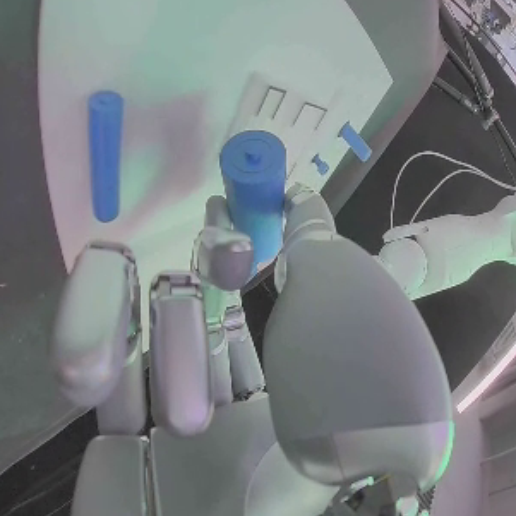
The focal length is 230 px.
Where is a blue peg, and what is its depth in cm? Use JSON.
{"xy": [105, 155], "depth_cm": 7.5}
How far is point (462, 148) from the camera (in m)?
0.532
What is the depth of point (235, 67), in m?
0.111
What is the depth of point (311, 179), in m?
0.312
